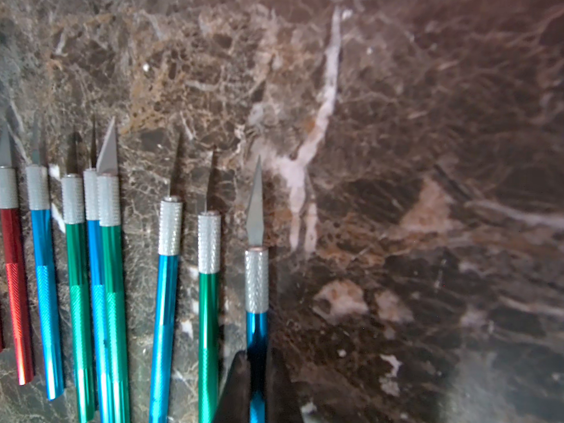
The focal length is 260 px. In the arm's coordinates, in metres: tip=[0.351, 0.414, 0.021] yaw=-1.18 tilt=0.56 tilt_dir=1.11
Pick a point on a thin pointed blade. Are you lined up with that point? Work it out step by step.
Thin pointed blade: pixel (256, 196)
Going straight down, the gripper lands at: (255, 361)
Error right in the image ≈ -0.002 m
Error up in the image ≈ 0.056 m
Image right, in the arm's axes = (cos(yaw), sin(yaw)) = (cos(-1.18), sin(-1.18)) = (0.381, -0.925)
Image up, in the arm's axes = (-sin(yaw), cos(yaw)) = (0.925, 0.381)
Move = error right × image right + error up × image up = -0.002 × (0.381, -0.925) + 0.056 × (0.925, 0.381) = (0.051, 0.023) m
Goal = tip + move = (0.351, 0.414) + (0.051, 0.023) = (0.402, 0.437) m
Length of the move = √(0.051² + 0.023²) = 0.056 m
Lined up (within 0.02 m)? 0.056 ≥ 0.02, so no
